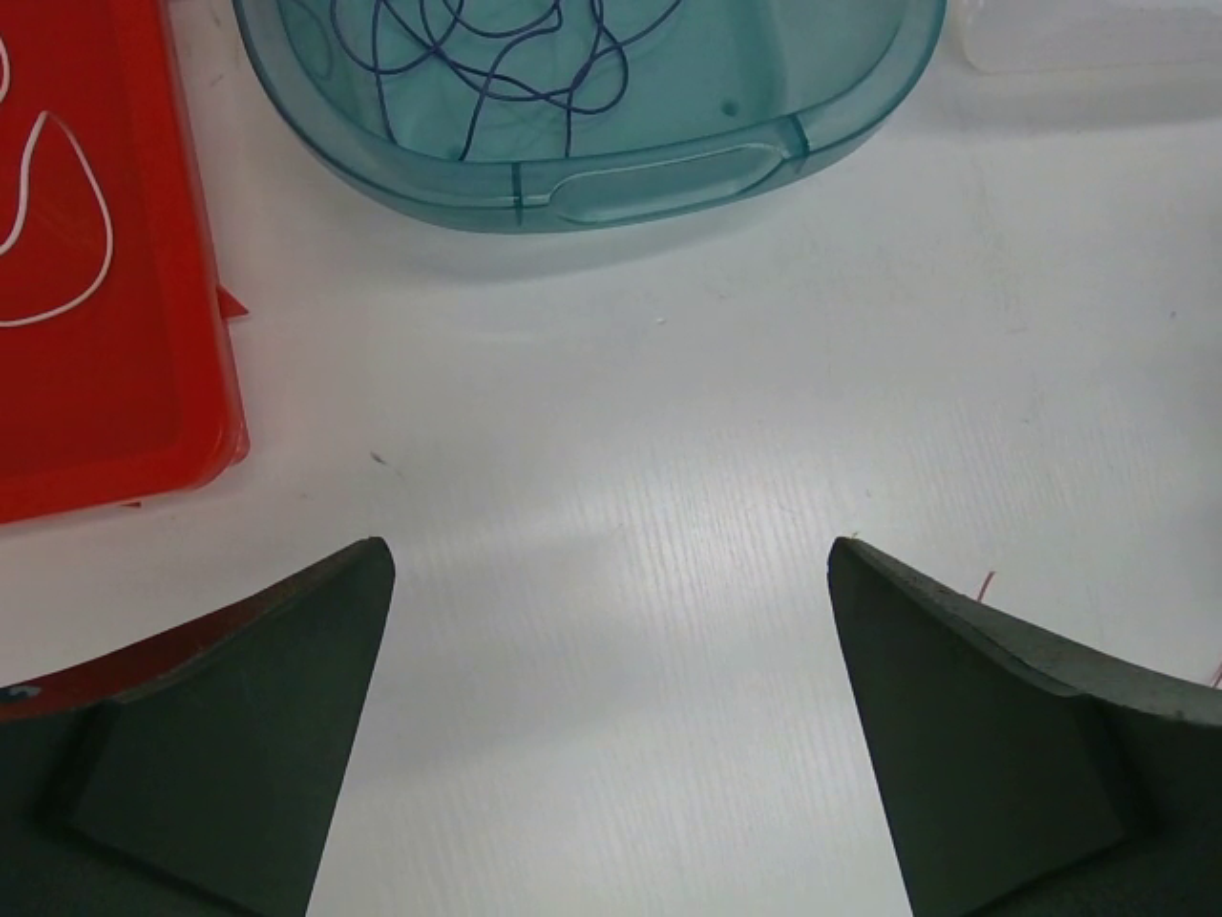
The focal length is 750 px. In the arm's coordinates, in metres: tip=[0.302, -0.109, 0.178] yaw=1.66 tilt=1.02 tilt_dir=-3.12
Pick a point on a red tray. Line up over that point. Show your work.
Red tray: at (121, 405)
Where the gripper would land: (570, 561)
Error right in the image ≈ -0.179 m
Error up in the image ≈ 0.060 m
Image right, in the arm's axes = (cos(yaw), sin(yaw)) = (cos(1.66), sin(1.66)) = (-0.089, 0.996)
Image up, in the arm's axes = (-sin(yaw), cos(yaw)) = (-0.996, -0.089)
Move = error right · image right + error up · image up = -0.179 · (-0.089, 0.996) + 0.060 · (-0.996, -0.089) = (-0.044, -0.184) m
New position = tip + move = (0.302, -0.109) + (-0.044, -0.184) = (0.258, -0.293) m
Distance to move = √((-0.044)² + (-0.184)²) = 0.189 m
Already lined up (within 0.02 m)? 0.189 ≥ 0.02, so no
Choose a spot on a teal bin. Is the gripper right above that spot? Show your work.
Teal bin: at (739, 96)
Where the gripper would land: (570, 561)
Error right in the image ≈ 0.076 m
Error up in the image ≈ 0.215 m
Image right, in the arm's axes = (cos(yaw), sin(yaw)) = (cos(1.66), sin(1.66)) = (-0.089, 0.996)
Image up, in the arm's axes = (-sin(yaw), cos(yaw)) = (-0.996, -0.089)
Move = error right · image right + error up · image up = 0.076 · (-0.089, 0.996) + 0.215 · (-0.996, -0.089) = (-0.221, 0.057) m
New position = tip + move = (0.302, -0.109) + (-0.221, 0.057) = (0.081, -0.052) m
Distance to move = √((-0.221)² + 0.057²) = 0.228 m
Lined up (within 0.02 m)? 0.228 ≥ 0.02, so no
